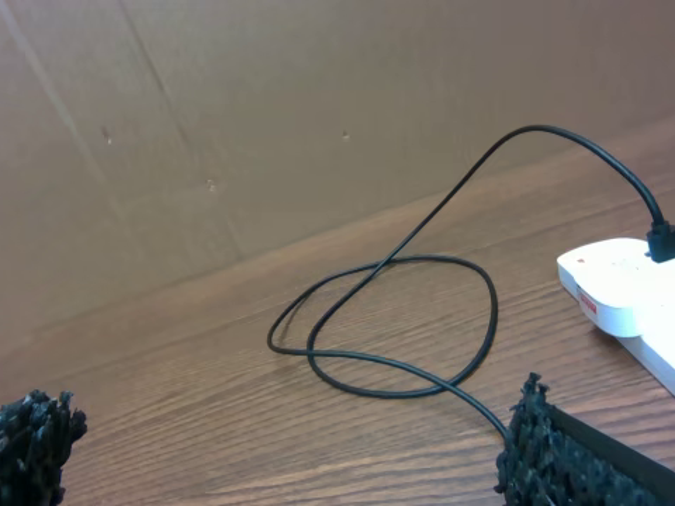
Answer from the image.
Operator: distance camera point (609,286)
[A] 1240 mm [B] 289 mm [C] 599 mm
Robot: [B]
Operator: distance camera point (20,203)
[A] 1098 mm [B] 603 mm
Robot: [B]
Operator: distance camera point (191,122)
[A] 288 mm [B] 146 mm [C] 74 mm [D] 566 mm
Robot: [D]
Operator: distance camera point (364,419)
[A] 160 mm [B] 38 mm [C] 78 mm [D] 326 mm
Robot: [D]
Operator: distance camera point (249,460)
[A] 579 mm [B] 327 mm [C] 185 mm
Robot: [B]
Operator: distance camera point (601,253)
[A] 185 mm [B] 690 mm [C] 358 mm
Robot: [C]
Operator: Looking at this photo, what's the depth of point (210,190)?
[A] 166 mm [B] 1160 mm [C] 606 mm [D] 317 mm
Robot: [C]
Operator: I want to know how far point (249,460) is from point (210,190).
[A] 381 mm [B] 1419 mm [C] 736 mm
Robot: [A]
